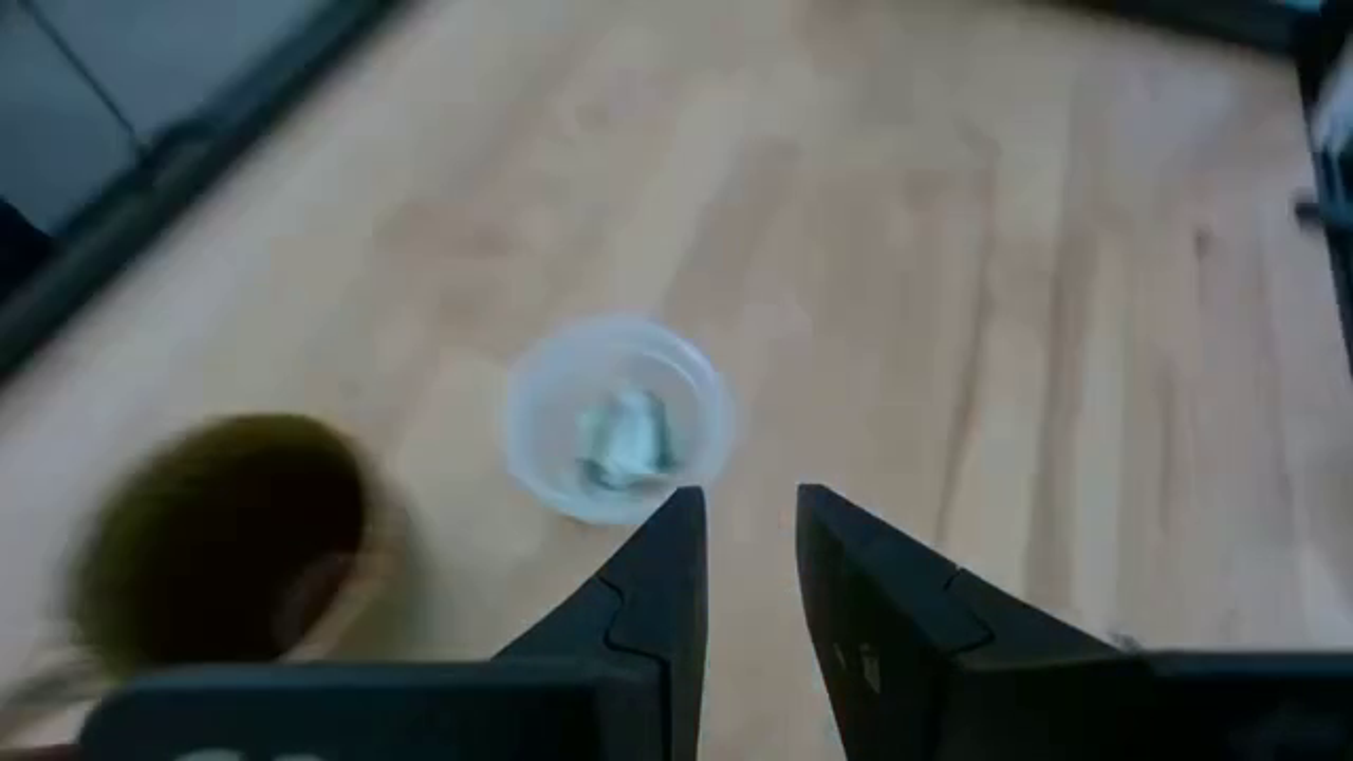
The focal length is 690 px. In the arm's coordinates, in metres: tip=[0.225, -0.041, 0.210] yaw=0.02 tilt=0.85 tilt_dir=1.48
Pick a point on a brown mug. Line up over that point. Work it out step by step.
Brown mug: at (242, 546)
Where the gripper would land: (649, 668)
Offset right in the image ≈ -0.171 m
Offset up in the image ≈ 0.040 m
Image right, in the arm's axes = (cos(yaw), sin(yaw)) = (cos(0.02), sin(0.02)) = (1.000, 0.020)
Image up, in the arm's axes = (-sin(yaw), cos(yaw)) = (-0.020, 1.000)
Move = offset right × image right + offset up × image up = -0.171 × (1.000, 0.020) + 0.040 × (-0.020, 1.000) = (-0.172, 0.037) m
New position = tip + move = (0.225, -0.041) + (-0.172, 0.037) = (0.053, -0.004) m
Distance to move = √((-0.172)² + 0.037²) = 0.176 m
Lined up to begin with (within 0.02 m)? 0.176 ≥ 0.02, so no
